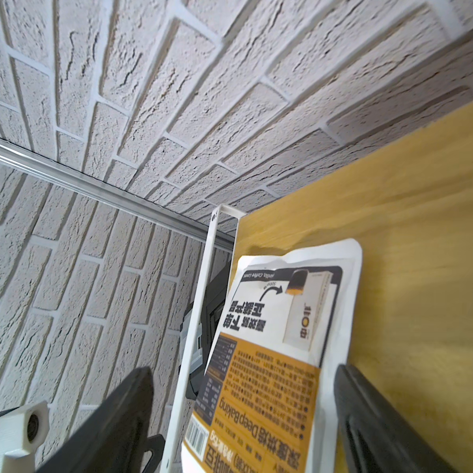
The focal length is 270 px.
- How much higher or lower than the tool line is the white side rail located at (172, 439), as seen by the wrist camera?
Options: up: 7.9 cm | down: 7.9 cm
- down: 7.9 cm
- How far must the jaws travel forward to reach the level of the white side rail located at (172, 439)?
Options: 2.3 cm | 1.3 cm
- 2.3 cm
